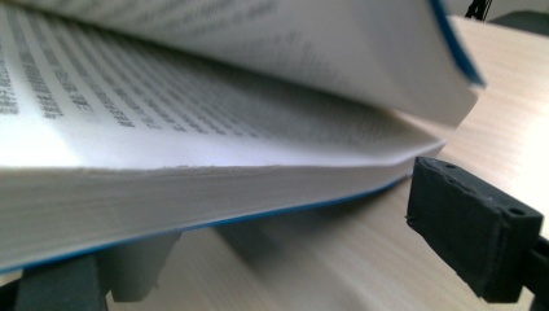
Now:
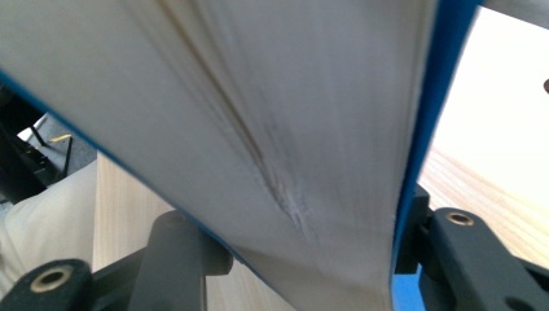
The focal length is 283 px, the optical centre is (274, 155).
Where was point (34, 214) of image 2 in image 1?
out of view
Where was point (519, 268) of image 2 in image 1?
on the gripper
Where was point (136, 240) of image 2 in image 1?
out of view
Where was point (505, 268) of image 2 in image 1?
on the gripper
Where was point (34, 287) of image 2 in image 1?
out of view
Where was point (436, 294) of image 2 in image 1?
on the gripper
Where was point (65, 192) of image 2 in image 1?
out of view
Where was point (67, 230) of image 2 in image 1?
out of view
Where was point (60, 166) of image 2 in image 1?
out of view
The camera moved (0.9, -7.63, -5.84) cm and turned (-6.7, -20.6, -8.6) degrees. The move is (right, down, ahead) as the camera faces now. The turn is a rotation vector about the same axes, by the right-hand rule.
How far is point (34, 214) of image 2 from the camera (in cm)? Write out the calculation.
Match in image 1: out of view, so can't triangulate
Depth by eye ≈ 37.0 cm
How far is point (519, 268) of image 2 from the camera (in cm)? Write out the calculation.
Match in image 1: it moves with the camera, so can't triangulate
Depth by eye ≈ 5.6 cm
